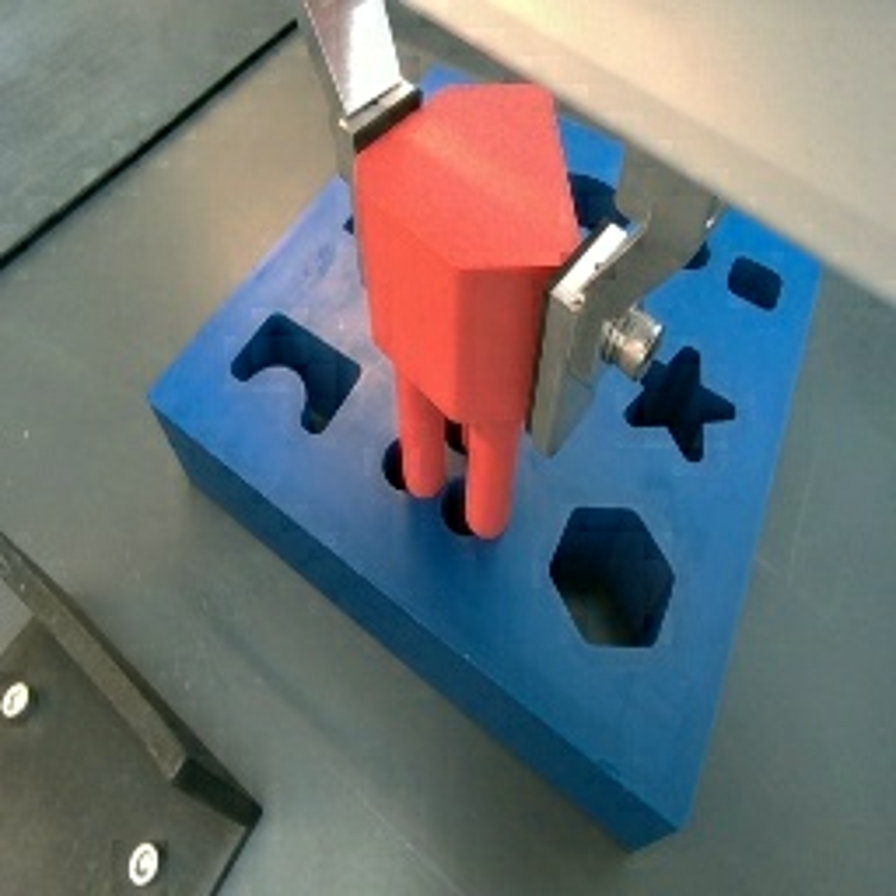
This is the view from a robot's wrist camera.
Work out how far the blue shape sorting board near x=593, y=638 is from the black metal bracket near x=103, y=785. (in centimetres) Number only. 19.4
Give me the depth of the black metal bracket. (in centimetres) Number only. 20.1
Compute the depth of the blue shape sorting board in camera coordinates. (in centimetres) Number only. 22.7
